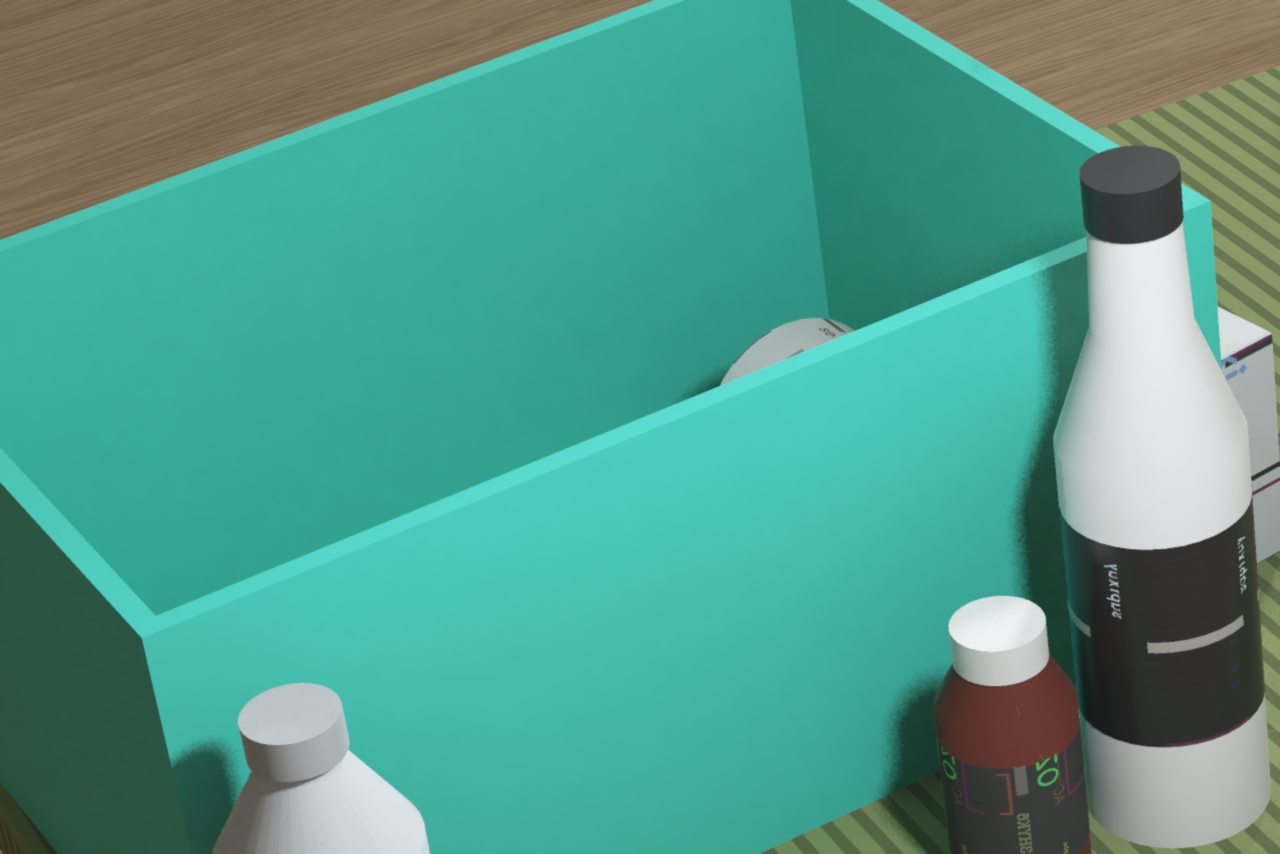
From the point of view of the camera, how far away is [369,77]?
3847 millimetres

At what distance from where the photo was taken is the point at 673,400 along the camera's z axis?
1.612 meters

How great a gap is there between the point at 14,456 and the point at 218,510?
86 mm

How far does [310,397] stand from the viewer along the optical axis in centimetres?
152.8

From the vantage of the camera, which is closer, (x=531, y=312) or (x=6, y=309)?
(x=6, y=309)

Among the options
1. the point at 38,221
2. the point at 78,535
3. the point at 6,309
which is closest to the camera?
the point at 78,535

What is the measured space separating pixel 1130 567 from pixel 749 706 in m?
0.135

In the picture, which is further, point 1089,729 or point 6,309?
point 6,309

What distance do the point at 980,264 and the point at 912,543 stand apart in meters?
0.177

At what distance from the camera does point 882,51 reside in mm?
1512

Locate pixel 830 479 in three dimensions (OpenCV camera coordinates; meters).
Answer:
(0.060, 0.017, 1.330)

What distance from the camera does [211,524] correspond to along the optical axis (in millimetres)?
1529

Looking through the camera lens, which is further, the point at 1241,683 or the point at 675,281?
the point at 675,281

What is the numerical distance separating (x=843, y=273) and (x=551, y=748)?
1.136 ft

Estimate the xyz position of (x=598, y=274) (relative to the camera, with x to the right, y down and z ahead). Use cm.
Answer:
(-1.5, -5.7, 157.0)

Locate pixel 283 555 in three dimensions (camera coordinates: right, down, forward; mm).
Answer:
(-131, 47, 1551)

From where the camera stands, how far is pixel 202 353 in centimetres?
149.8

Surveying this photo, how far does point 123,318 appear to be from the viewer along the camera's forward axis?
147.6 centimetres

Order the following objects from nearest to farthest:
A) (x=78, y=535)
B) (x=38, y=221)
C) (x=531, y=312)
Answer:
(x=78, y=535)
(x=531, y=312)
(x=38, y=221)

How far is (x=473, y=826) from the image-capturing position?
4.314 feet

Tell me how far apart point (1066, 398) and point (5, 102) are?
2.709 meters

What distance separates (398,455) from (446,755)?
277 mm

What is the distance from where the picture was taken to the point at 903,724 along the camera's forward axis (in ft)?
4.556
